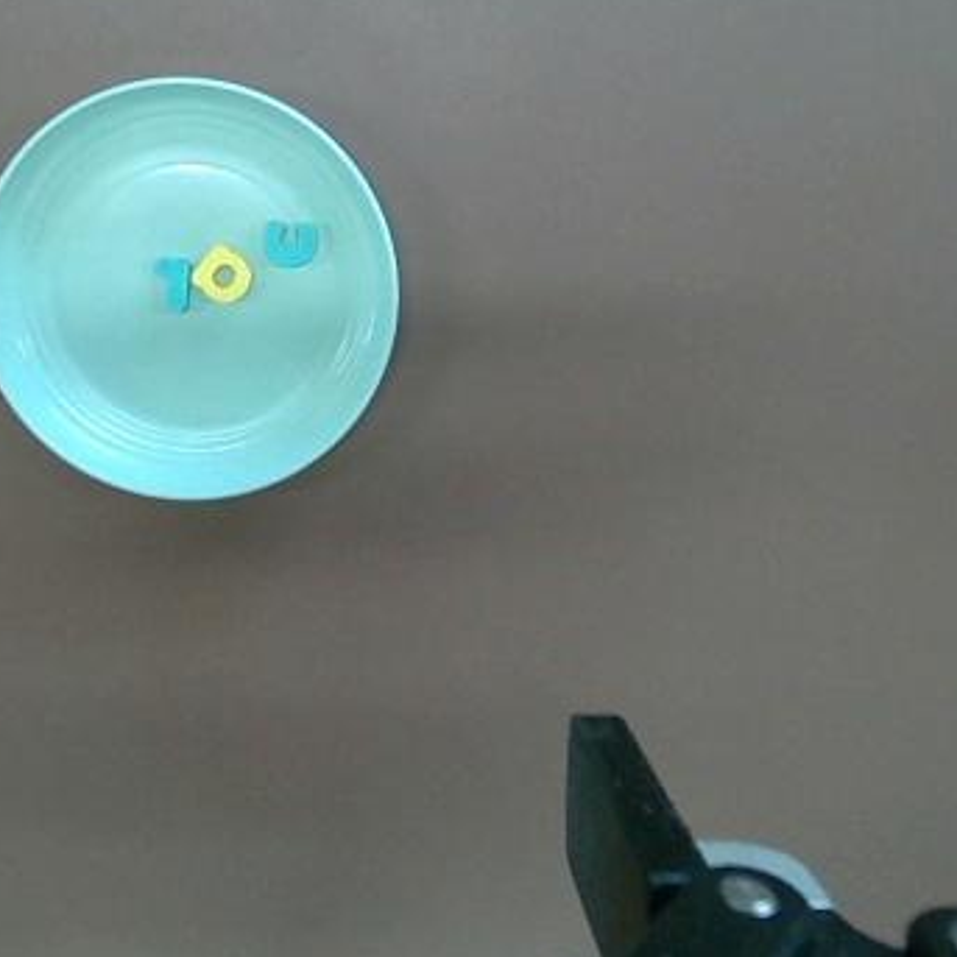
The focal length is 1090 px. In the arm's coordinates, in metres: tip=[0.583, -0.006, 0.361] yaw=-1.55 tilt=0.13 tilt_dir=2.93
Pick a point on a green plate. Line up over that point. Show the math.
Green plate: at (90, 378)
Where the gripper would land: (322, 297)
Gap right in the image ≈ -0.114 m
Gap up in the image ≈ -0.039 m
Image right, in the arm's axes = (cos(yaw), sin(yaw)) = (cos(-1.55), sin(-1.55)) = (0.021, -1.000)
Image up, in the arm's axes = (-sin(yaw), cos(yaw)) = (1.000, 0.021)
Move = gap right × image right + gap up × image up = -0.114 × (0.021, -1.000) + (-0.039) × (1.000, 0.021) = (-0.041, 0.113) m
Goal = tip + move = (0.583, -0.006) + (-0.041, 0.113) = (0.542, 0.107) m
Length of the move = √((-0.041)² + 0.113²) = 0.120 m
Lined up before moving (within 0.02 m)? 0.120 ≥ 0.02, so no
